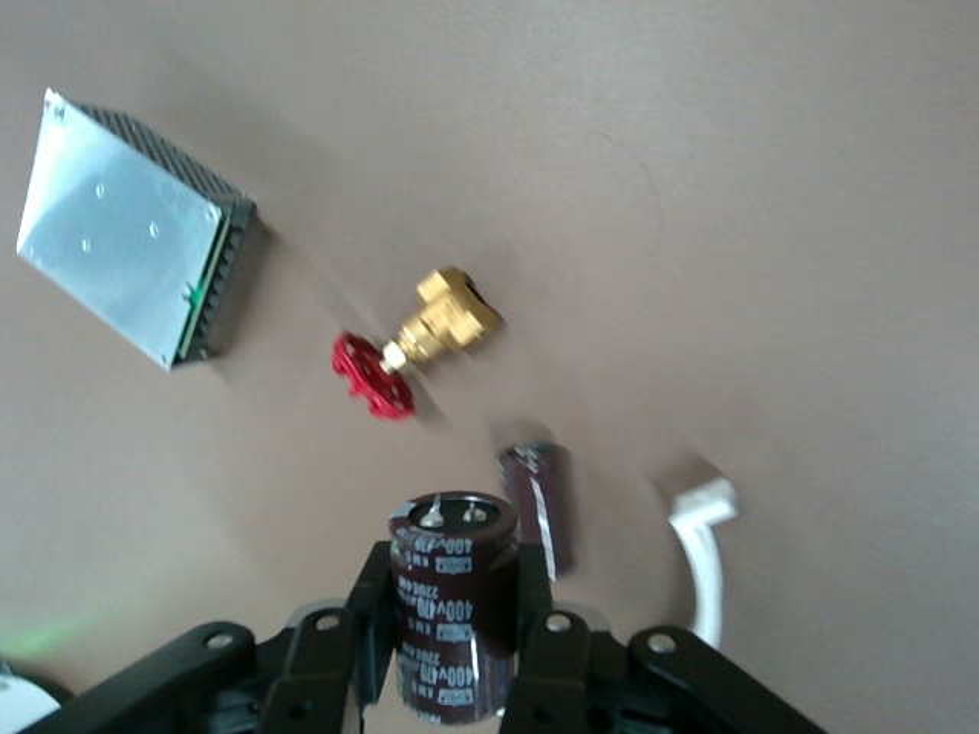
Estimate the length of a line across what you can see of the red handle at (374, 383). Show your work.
Real size ≈ 4.9 cm
Endpoints: (336, 340), (404, 417)
Size in the image = sqrt((404 - 336)^2 + (417 - 340)^2) = 103 px
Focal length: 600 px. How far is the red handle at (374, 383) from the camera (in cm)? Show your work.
Depth = focal length * real size / size in the image = 600 * 4.9 / 103 = 28.5 cm
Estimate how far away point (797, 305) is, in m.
0.246
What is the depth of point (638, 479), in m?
0.285
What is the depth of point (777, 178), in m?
0.239
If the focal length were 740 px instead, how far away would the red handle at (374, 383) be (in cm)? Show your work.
Depth = focal length * real size / size in the image = 740 * 4.9 / 103 = 35.2 cm
